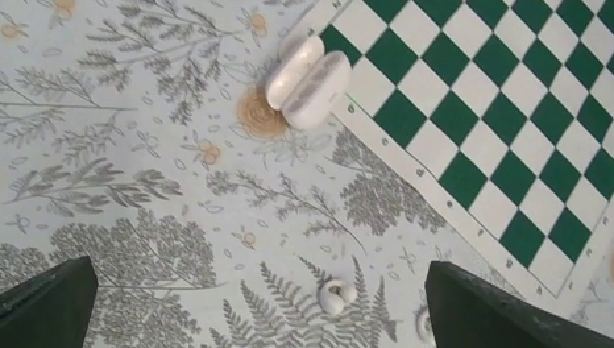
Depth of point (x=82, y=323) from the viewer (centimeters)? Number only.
13
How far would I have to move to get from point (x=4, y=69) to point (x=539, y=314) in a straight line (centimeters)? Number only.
35
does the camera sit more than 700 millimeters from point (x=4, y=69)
Nope.
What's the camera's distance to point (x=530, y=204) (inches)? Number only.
20
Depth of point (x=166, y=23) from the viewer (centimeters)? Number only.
40
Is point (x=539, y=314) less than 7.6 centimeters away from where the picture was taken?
Nope.
